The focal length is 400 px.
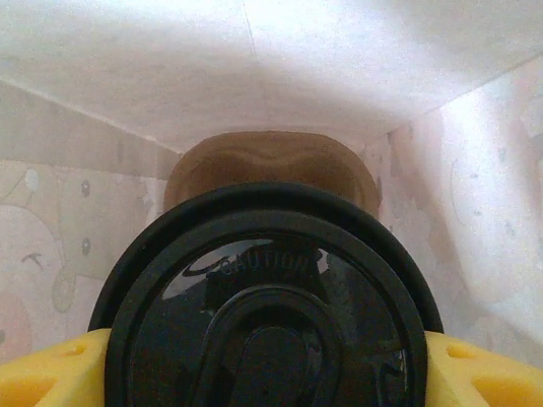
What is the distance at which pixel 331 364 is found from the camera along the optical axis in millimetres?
76

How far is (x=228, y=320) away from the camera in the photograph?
0.074 m

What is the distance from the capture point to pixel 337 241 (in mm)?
76

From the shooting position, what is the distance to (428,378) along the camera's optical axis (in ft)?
0.271

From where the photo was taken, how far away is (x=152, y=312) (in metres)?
0.076

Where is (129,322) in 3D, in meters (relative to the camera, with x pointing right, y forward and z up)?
(-0.026, 0.073, -0.022)

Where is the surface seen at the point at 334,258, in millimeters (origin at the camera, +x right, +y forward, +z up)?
(12, 77, -10)

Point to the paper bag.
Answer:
[39,250]

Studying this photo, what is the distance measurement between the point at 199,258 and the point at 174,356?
19 millimetres

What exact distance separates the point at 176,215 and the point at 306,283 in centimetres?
3.1

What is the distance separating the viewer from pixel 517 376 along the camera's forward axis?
7.2 cm

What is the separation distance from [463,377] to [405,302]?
0.62 inches

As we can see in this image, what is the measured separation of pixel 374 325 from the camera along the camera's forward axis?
77mm

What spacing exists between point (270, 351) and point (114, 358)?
0.095 ft

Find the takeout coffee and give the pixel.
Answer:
[262, 331]

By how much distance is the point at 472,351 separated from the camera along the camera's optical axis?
0.081 metres
